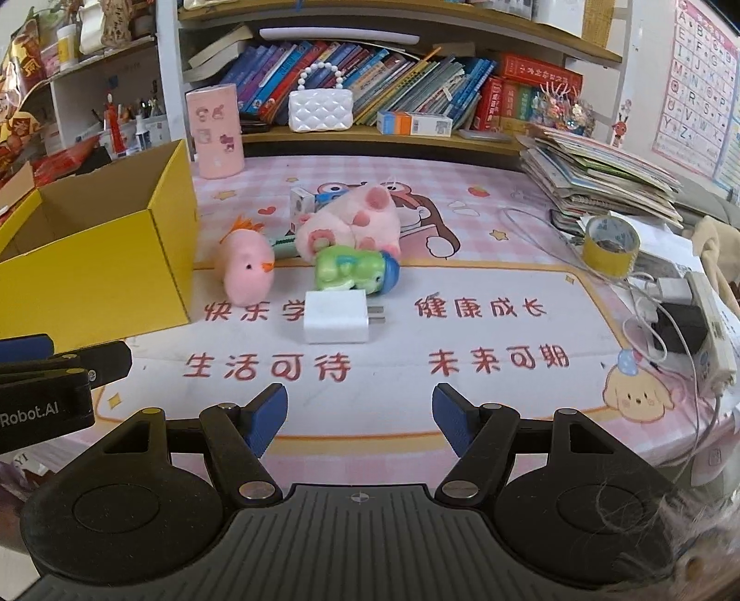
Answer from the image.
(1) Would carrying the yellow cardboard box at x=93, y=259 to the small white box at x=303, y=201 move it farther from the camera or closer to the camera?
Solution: farther
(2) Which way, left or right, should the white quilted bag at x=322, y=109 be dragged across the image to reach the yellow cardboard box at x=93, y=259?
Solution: left
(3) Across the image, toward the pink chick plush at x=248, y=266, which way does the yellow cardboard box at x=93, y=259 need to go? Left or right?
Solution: right
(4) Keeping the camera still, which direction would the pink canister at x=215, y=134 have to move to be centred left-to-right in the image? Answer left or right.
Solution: right
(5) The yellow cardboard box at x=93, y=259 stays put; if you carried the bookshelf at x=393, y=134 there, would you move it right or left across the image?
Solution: left
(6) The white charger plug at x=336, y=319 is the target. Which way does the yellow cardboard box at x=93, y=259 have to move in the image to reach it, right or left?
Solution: right
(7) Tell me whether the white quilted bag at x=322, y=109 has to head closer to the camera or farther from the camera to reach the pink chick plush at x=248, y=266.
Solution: closer
